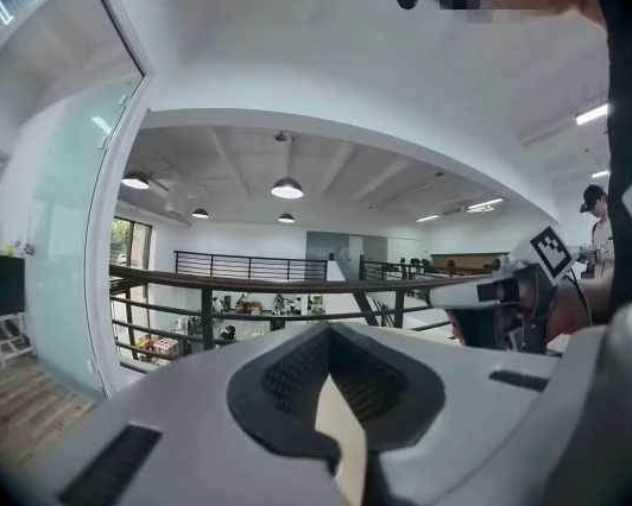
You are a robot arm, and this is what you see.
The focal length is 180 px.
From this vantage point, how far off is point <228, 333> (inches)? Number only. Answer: 213.7
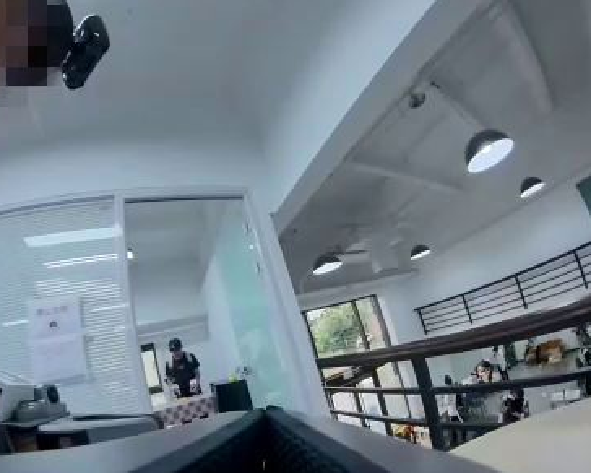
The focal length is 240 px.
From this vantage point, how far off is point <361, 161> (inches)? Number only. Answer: 157.6
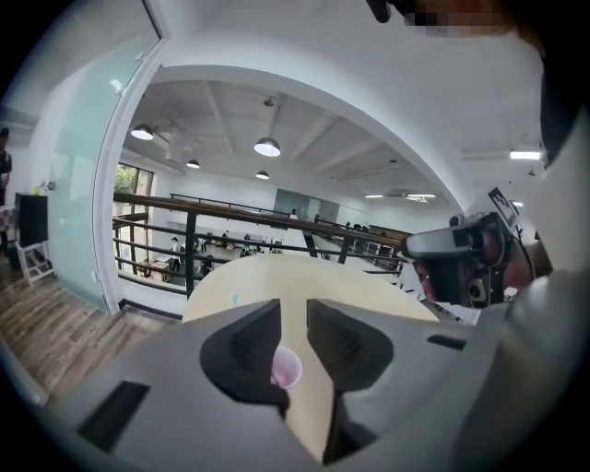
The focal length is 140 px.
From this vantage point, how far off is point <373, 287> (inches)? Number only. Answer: 26.4
